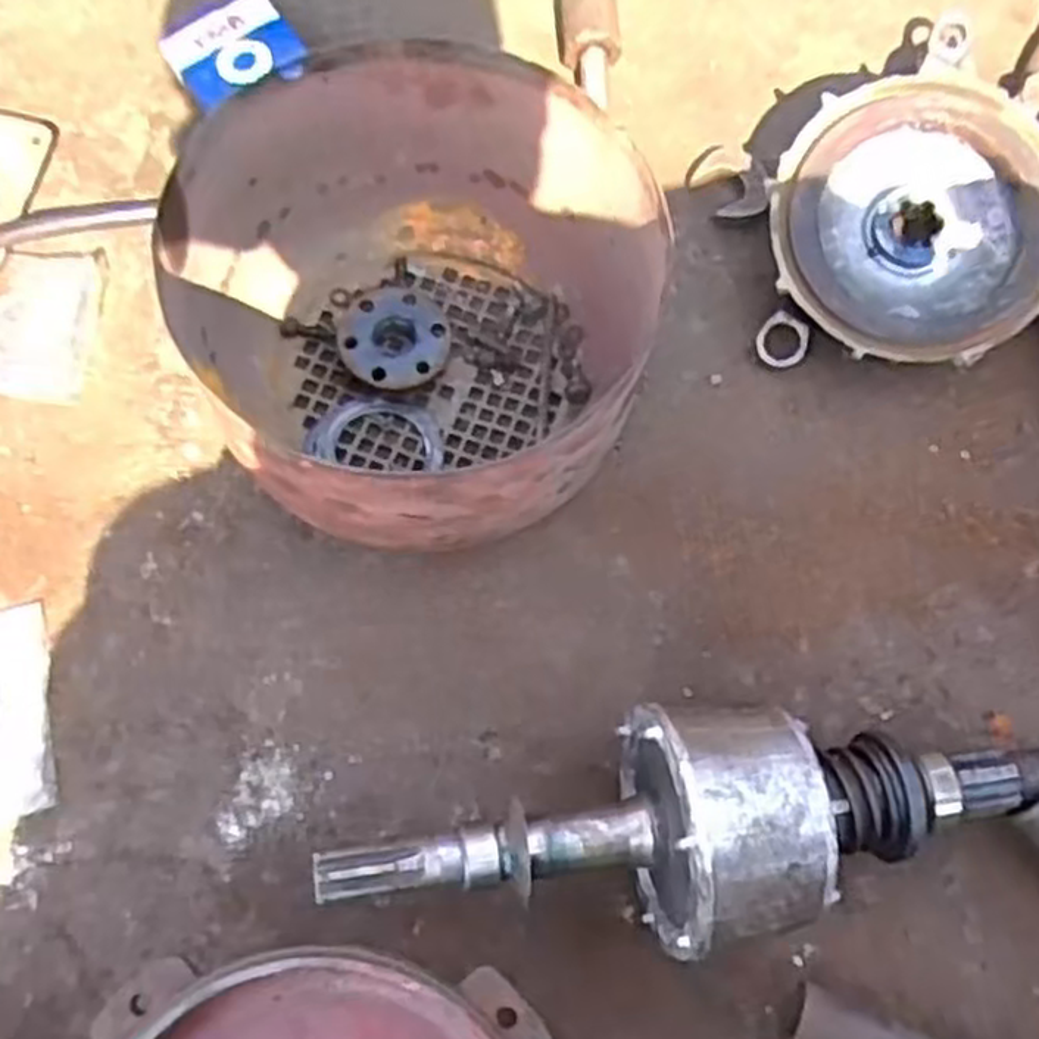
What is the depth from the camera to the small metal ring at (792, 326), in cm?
54.1
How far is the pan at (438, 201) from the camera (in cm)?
48.0
